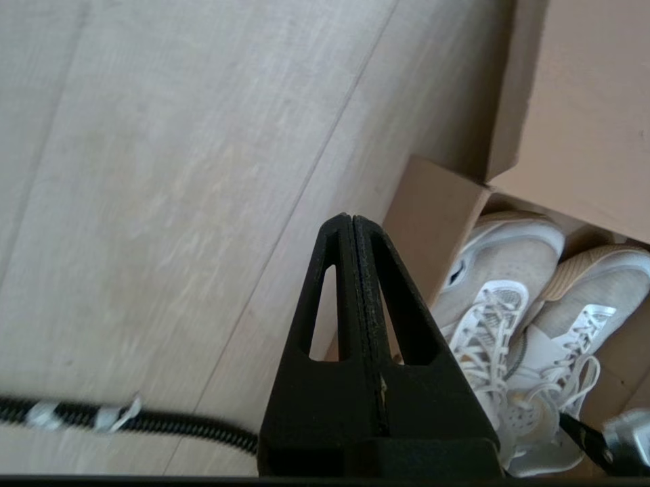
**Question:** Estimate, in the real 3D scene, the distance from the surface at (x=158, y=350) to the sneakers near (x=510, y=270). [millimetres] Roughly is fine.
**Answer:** Roughly 345 millimetres.

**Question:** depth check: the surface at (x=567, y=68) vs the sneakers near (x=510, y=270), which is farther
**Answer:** The sneakers near (x=510, y=270) lie farther out.

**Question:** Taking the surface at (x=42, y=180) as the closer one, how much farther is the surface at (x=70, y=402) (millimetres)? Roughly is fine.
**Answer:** Depth difference is 75 millimetres.

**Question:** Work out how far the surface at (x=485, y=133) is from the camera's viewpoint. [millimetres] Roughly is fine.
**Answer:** I'd estimate 420 millimetres.

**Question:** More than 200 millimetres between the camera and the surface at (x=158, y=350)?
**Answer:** Yes

